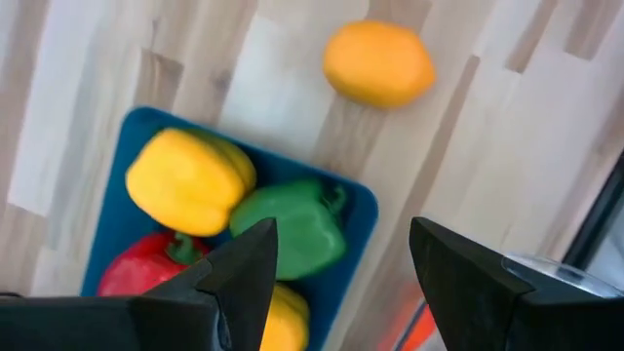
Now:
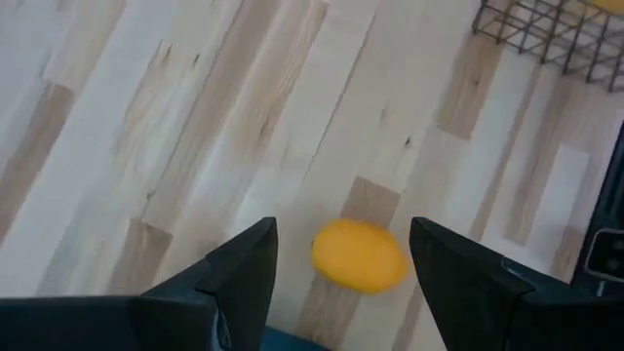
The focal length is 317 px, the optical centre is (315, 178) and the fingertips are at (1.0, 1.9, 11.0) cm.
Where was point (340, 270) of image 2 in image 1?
[359, 77]
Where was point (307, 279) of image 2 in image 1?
[324, 105]
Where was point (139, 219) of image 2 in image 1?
[150, 50]
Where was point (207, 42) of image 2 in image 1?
out of view
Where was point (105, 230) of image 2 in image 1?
[119, 63]
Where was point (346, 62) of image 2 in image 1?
out of view
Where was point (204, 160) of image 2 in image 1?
out of view
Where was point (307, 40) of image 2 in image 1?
out of view
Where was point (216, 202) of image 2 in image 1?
[225, 21]
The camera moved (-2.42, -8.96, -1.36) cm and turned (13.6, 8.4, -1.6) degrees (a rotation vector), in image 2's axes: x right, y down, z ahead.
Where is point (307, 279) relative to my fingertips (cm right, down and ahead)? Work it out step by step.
In image 1: (324, 105)
Lens distortion: small
Corrected for the turn = (324, 105) rotated by (-13.6, -8.4, 1.6) degrees = (278, 181)
Parallax in y = 181 - 279 = -98 px
Pixels from centre = 181 - 178 = 3 px
Depth = (focal length × move down - pixels from centre × move ahead) / parallax = (317 × (-8.96) - 3 × (-1.36)) / (-98) = (-2840.32 - (-4.08)) / (-98) = -2836.24 / (-98) = 28.9 cm
Right of the camera = (x - centre x) × depth / focal length = (307 - 315) × 28.9 / 317 = -0.7 cm
Down from the camera = (y - centre y) × depth / focal length = (279 - 178) × 28.9 / 317 = 9.2 cm
From the fingertips = (right, down, depth) - fingertips = (-0.7, 9.2, 28.9) - (1.0, 1.9, 11.0) = (-1.7, 7.3, 17.9) cm
Between the fingers? no
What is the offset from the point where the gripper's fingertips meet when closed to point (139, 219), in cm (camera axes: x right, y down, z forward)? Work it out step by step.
In image 1: (150, 50)
Lens distortion: small
Corrected for the turn = (150, 50) rotated by (-13.6, -8.4, 1.6) degrees = (103, 119)
Parallax in y = 119 - 219 = -100 px
Pixels from centre = 119 - 178 = -59 px
Depth = (focal length × move down - pixels from centre × move ahead) / parallax = (317 × (-8.96) - (-59) × (-1.36)) / (-100) = (-2840.32 - 80.24) / (-100) = -2920.56 / (-100) = 29.2 cm
Right of the camera = (x - centre x) × depth / focal length = (139 - 315) × 29.2 / 317 = -16.2 cm
Down from the camera = (y - centre y) × depth / focal length = (219 - 178) × 29.2 / 317 = 3.8 cm
From the fingertips = (right, down, depth) - fingertips = (-16.2, 3.8, 29.2) - (1.0, 1.9, 11.0) = (-17.2, 1.9, 18.2) cm
Between the fingers? no
